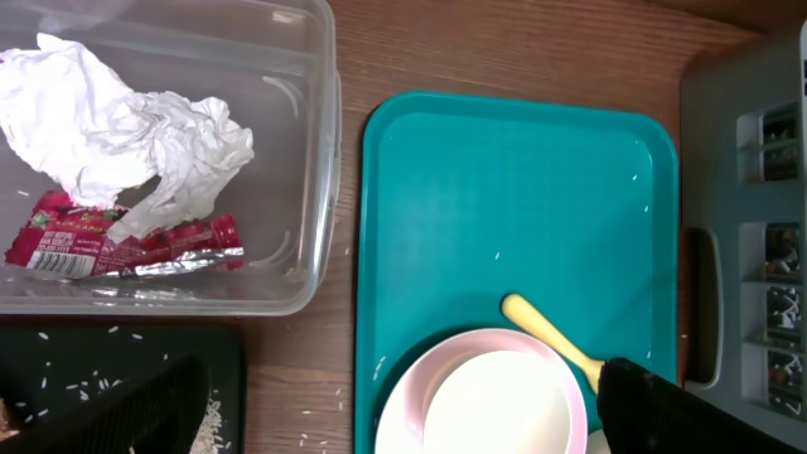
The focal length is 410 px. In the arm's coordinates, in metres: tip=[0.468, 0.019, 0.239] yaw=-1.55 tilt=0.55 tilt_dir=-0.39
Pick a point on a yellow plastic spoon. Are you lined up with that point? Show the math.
Yellow plastic spoon: at (520, 310)
Where the gripper would land: (332, 281)
Gap right in the picture: about 0.160 m
Gap up in the picture: about -0.025 m
Picture right, in the arm's axes = (cos(yaw), sin(yaw)) = (cos(-1.55), sin(-1.55)) = (0.021, -1.000)
Picture up, in the arm's axes = (-sin(yaw), cos(yaw)) = (1.000, 0.021)
Move = gap right * picture right + gap up * picture up = 0.160 * (0.021, -1.000) + (-0.025) * (1.000, 0.021) = (-0.022, -0.161) m
Goal = tip + move = (0.468, 0.019) + (-0.022, -0.161) = (0.446, -0.142) m
Length of the move = sqrt((-0.022)^2 + (-0.161)^2) = 0.162 m
Lined up (within 0.02 m)? 0.162 >= 0.02, so no
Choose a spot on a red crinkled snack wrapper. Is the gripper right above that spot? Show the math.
Red crinkled snack wrapper: at (63, 246)
Where the gripper would land: (332, 281)
Gap right in the picture: about -0.171 m
Gap up in the picture: about 0.028 m
Picture right, in the arm's axes = (cos(yaw), sin(yaw)) = (cos(-1.55), sin(-1.55)) = (0.021, -1.000)
Picture up, in the arm's axes = (-sin(yaw), cos(yaw)) = (1.000, 0.021)
Move = gap right * picture right + gap up * picture up = -0.171 * (0.021, -1.000) + 0.028 * (1.000, 0.021) = (0.024, 0.172) m
Goal = tip + move = (0.468, 0.019) + (0.024, 0.172) = (0.492, 0.191) m
Length of the move = sqrt(0.024^2 + 0.172^2) = 0.174 m
Lined up (within 0.02 m)? 0.174 >= 0.02, so no
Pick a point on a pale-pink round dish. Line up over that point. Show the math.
Pale-pink round dish: at (399, 435)
Where the gripper would land: (332, 281)
Gap right in the picture: about 0.054 m
Gap up in the picture: about -0.124 m
Picture right, in the arm's axes = (cos(yaw), sin(yaw)) = (cos(-1.55), sin(-1.55)) = (0.021, -1.000)
Picture up, in the arm's axes = (-sin(yaw), cos(yaw)) = (1.000, 0.021)
Move = gap right * picture right + gap up * picture up = 0.054 * (0.021, -1.000) + (-0.124) * (1.000, 0.021) = (-0.123, -0.057) m
Goal = tip + move = (0.468, 0.019) + (-0.123, -0.057) = (0.345, -0.038) m
Length of the move = sqrt((-0.123)^2 + (-0.057)^2) = 0.136 m
Lined up before moving (within 0.02 m)? 0.136 >= 0.02, so no
